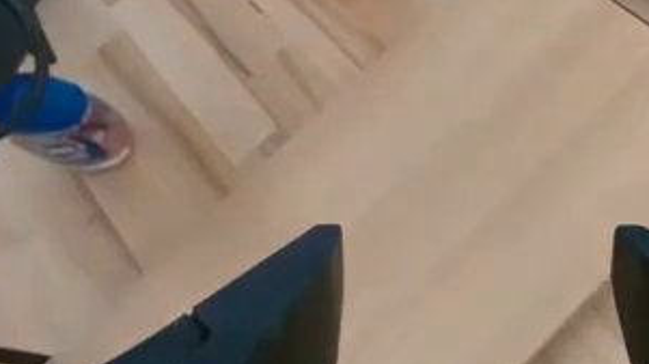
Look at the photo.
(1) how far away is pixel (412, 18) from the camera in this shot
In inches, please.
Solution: 19.8 in.
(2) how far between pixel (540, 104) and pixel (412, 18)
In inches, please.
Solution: 5.6 in.
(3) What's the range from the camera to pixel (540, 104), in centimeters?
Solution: 39.8 cm.
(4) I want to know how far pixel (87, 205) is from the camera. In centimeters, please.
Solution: 54.5 cm.
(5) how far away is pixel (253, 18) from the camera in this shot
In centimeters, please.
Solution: 55.5 cm.
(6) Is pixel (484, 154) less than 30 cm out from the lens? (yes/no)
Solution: No.
